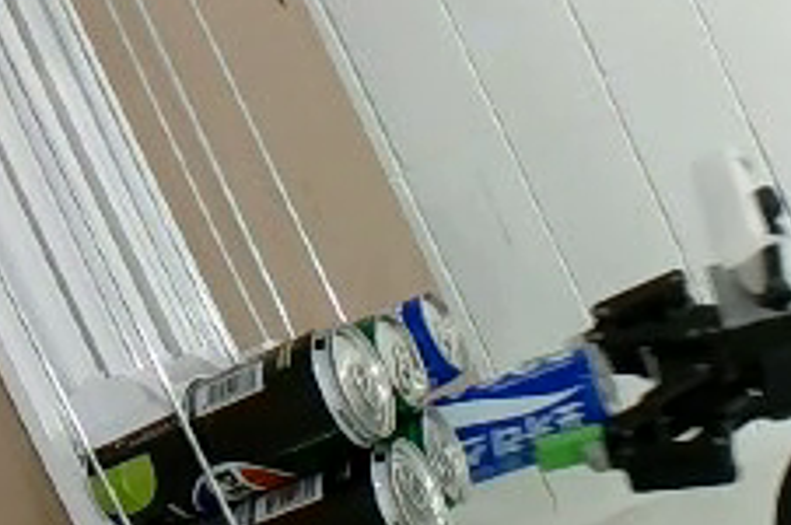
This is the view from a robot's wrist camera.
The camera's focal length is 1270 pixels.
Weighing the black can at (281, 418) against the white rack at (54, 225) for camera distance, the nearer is the black can.
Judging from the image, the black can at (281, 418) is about 14.3 cm long.
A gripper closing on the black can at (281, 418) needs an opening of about 5.3 cm.
